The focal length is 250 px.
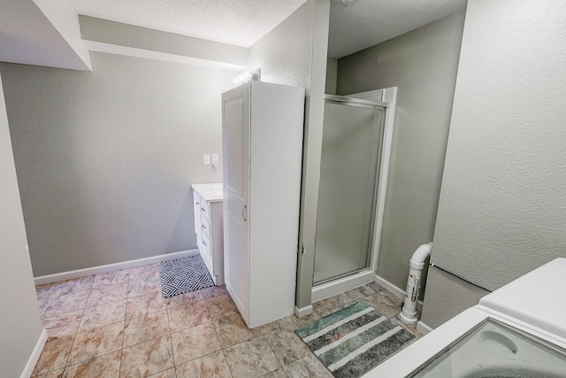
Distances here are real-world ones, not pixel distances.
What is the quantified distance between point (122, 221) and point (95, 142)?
88 cm

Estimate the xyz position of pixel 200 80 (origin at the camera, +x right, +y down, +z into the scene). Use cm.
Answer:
(-95, -124, 288)

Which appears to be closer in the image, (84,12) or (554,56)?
(554,56)

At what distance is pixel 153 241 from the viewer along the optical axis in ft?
9.77

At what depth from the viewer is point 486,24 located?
1.50 m

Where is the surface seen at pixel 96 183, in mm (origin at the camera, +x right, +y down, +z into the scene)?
(-1937, -55, 2621)

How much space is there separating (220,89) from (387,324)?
296 centimetres

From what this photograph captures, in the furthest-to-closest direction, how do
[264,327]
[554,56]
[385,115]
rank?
[385,115] > [264,327] > [554,56]

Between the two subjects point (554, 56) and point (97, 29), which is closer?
point (554, 56)

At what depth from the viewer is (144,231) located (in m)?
2.92

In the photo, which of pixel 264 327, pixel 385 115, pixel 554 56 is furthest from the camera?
pixel 385 115

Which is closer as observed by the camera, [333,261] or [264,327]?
[264,327]

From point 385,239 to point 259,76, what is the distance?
2.10 m

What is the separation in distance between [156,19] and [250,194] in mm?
1771

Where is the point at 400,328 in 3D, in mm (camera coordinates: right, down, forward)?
(952, 1135, 2047)

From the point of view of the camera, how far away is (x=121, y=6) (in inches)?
77.2

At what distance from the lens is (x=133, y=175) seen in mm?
2768

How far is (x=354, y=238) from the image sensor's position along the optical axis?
100 inches

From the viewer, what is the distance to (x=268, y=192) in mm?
1829

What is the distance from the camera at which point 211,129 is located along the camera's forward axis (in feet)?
9.99

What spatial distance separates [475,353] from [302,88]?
1689 millimetres

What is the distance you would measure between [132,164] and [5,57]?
1217mm

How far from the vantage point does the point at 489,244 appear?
1552mm
